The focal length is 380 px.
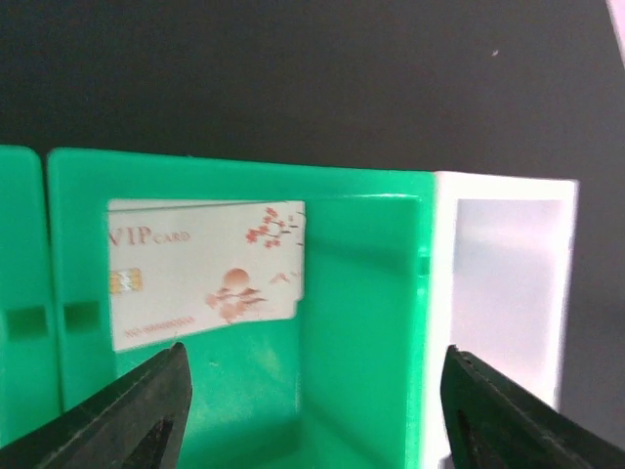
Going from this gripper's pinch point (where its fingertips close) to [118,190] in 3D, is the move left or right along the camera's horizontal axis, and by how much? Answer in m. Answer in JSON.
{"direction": "left", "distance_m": 0.046}

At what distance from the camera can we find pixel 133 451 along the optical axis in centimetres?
8.0

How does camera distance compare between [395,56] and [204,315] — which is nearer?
[204,315]

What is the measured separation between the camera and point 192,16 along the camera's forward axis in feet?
0.543

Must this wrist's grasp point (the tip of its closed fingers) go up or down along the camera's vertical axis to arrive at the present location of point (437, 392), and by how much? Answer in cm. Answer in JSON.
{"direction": "down", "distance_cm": 3.0}

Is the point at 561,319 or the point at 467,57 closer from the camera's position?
the point at 561,319

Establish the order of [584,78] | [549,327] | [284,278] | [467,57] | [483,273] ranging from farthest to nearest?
[584,78] > [467,57] > [483,273] > [549,327] > [284,278]

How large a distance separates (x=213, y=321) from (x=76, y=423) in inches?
4.34

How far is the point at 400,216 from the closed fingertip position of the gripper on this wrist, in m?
0.069

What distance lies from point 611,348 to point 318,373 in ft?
1.676

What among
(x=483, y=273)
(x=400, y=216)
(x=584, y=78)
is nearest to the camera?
(x=400, y=216)

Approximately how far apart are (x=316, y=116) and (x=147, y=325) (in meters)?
0.132

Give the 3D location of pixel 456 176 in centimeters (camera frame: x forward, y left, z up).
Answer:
(15.2, -5.7, 2.4)

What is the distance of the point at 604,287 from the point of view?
1.536ft

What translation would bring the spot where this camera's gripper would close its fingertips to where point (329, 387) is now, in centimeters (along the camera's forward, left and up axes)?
(9.1, -0.7, -4.0)

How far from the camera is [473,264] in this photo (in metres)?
0.250

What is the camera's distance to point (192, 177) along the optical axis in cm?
9.8

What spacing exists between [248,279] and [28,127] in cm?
10.2

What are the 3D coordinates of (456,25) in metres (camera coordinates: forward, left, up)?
(0.262, -0.098, 0.146)

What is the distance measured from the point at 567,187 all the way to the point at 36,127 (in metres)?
0.252

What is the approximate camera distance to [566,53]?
0.353m

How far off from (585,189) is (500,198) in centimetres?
31.2

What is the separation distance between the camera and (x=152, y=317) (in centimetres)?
15.6

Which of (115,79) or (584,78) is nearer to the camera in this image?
(115,79)

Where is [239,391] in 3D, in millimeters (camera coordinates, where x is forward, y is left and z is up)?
(191, 37, -77)

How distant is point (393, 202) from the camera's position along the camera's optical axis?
142 millimetres

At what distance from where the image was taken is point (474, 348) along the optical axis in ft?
0.833
